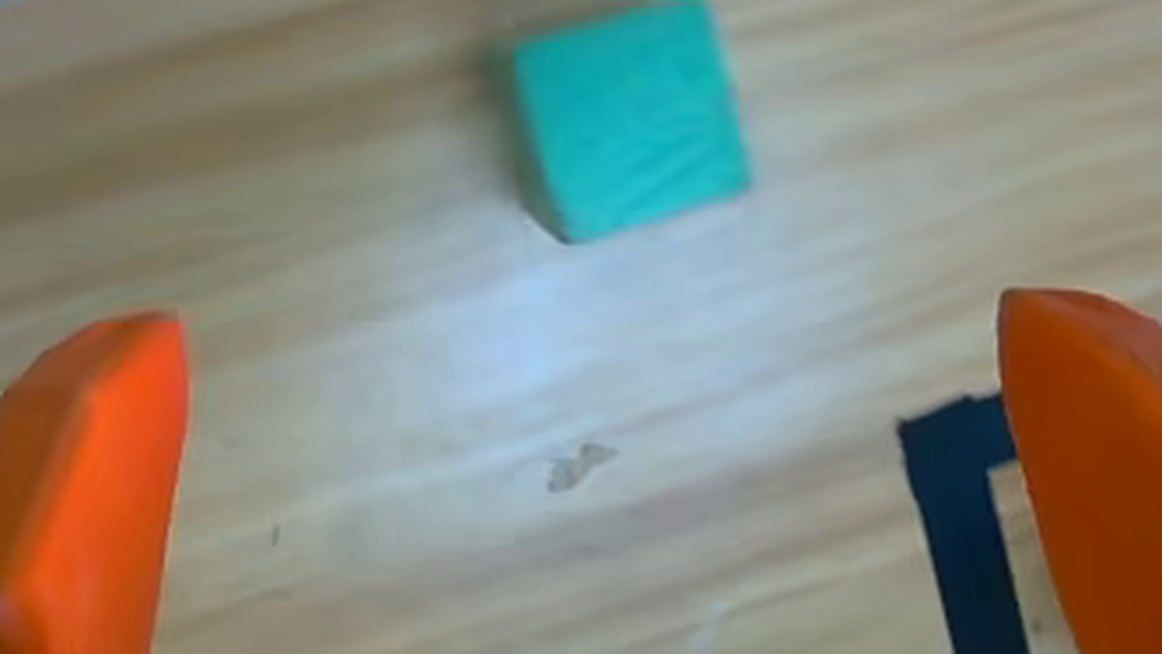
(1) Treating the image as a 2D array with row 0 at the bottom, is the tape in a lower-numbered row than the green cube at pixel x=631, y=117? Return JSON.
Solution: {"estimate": "yes"}
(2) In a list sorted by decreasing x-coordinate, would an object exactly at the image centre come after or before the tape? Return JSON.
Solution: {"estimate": "after"}
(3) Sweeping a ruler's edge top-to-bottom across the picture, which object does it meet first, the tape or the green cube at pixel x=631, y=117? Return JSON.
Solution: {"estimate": "the green cube"}
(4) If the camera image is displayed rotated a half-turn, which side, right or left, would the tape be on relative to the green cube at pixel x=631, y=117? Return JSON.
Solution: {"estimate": "left"}
